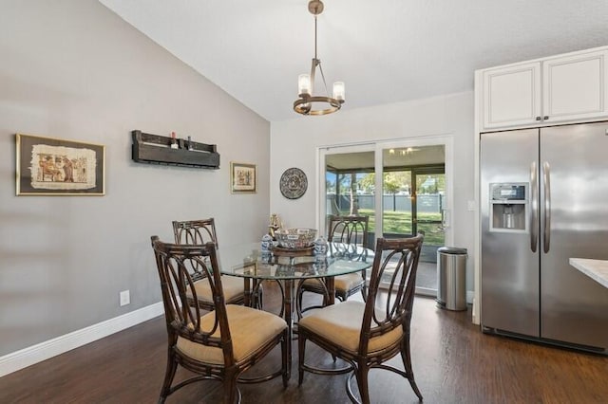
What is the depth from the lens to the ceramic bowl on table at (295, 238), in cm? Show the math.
Opposite edges: (275, 237), (316, 237)
Real size across the line of sight ≈ 33.9 cm
Size in the image = 316 − 275 = 41 px
Focal length ≈ 310 px
Depth = focal length × real size / size in the image = 310 × 33.9 / 41 = 256.3 cm
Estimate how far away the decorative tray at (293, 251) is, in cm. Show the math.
Opposite edges: (273, 251), (313, 251)
Real size across the line of sight ≈ 32.5 cm
Size in the image = 313 − 273 = 40 px
Depth = focal length × real size / size in the image = 310 × 32.5 / 40 = 251.9 cm
